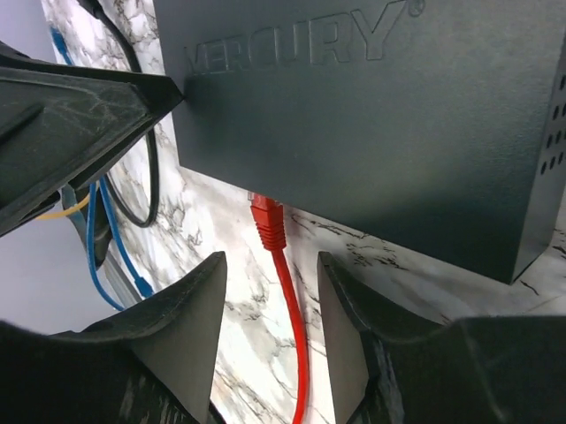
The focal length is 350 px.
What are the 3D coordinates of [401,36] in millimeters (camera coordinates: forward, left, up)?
(71, -24, 37)

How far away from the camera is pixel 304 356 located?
181mm

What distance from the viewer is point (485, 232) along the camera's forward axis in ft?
0.228

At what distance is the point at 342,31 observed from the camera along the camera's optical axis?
0.082 m

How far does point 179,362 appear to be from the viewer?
0.272 feet

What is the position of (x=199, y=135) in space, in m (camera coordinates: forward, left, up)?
(0.155, 0.039, 0.035)

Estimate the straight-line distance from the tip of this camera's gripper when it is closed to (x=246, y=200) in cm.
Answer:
5.1

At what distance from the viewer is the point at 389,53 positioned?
0.243 feet

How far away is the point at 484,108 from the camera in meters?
0.063

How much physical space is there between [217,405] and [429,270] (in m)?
0.320

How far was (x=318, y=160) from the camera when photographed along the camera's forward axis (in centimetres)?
10.1

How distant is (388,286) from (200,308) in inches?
2.68

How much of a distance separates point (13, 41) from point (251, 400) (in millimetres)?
562

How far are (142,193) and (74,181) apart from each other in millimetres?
173

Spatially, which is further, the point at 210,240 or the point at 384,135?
the point at 210,240

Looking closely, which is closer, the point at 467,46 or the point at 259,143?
the point at 467,46

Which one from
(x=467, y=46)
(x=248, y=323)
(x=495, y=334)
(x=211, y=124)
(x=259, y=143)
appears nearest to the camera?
(x=495, y=334)

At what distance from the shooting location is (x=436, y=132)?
0.071 meters

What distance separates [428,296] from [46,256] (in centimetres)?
68.9

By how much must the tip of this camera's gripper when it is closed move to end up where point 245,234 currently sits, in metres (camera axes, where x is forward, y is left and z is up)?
(0.052, 0.017, 0.008)

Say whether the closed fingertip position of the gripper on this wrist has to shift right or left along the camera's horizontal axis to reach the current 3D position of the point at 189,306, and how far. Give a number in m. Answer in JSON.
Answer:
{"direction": "left", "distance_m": 0.019}

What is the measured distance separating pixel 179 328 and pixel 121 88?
0.294 feet

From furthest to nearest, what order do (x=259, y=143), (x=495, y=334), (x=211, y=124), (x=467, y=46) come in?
(x=211, y=124) → (x=259, y=143) → (x=467, y=46) → (x=495, y=334)

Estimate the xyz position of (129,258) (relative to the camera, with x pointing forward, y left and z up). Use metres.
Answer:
(0.479, 0.216, -0.062)

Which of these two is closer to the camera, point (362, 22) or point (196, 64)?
point (362, 22)

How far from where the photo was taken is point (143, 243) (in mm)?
393

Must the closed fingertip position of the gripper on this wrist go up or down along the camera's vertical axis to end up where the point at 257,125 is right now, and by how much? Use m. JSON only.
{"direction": "up", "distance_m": 0.050}
